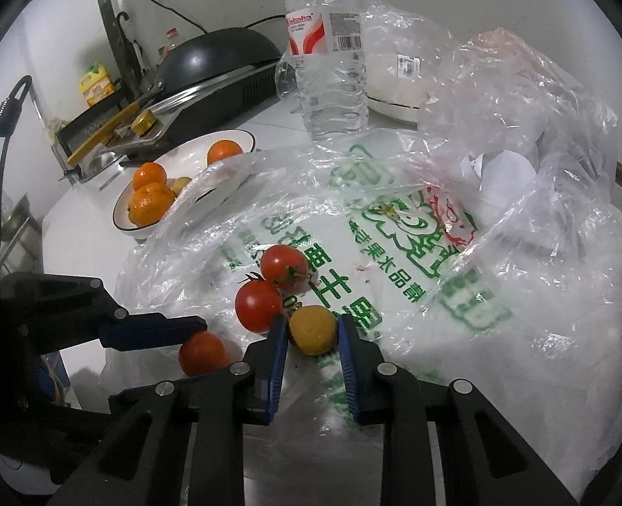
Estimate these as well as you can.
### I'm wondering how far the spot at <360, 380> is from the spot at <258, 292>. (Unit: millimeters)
71 mm

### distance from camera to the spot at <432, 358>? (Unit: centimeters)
10.9 cm

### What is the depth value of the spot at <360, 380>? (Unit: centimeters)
7.5 cm

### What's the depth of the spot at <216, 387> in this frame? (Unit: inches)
2.6 in

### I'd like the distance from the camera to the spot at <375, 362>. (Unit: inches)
3.3 in

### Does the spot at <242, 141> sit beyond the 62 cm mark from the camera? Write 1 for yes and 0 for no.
0

